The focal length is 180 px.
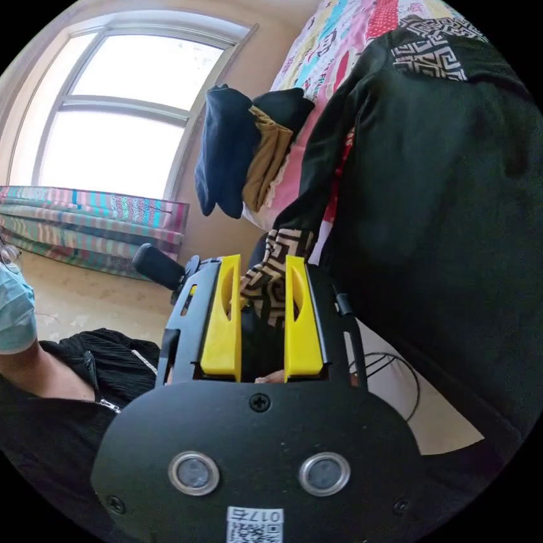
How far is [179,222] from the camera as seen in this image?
98.3cm

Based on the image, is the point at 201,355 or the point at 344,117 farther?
the point at 344,117

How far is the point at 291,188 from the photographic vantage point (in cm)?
31.1

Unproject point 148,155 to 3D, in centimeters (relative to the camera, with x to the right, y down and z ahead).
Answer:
(-83.7, -79.7, 89.0)

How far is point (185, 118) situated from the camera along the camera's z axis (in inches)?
33.69

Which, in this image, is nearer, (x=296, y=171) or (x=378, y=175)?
(x=378, y=175)

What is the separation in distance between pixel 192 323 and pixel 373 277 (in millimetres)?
167

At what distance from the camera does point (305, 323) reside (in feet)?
0.250

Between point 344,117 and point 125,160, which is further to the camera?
point 125,160

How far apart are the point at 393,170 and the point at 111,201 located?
1245mm

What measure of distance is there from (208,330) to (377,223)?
178mm

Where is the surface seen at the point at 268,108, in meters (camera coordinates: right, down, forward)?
(0.001, -0.379, 0.316)

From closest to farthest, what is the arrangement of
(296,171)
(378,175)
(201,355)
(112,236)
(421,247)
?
(201,355) → (421,247) → (378,175) → (296,171) → (112,236)

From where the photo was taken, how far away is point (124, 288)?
0.834m

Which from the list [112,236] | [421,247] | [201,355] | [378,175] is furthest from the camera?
[112,236]

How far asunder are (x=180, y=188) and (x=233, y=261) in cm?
116.1

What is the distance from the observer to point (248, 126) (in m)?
0.300

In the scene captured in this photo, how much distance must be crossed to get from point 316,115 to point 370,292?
36.9 centimetres

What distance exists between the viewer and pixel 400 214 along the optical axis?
139 millimetres

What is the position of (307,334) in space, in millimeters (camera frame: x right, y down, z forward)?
(16, 26, 73)

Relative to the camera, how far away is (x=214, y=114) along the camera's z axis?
276 mm

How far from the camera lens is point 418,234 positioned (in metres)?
0.122

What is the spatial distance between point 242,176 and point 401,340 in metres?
0.428
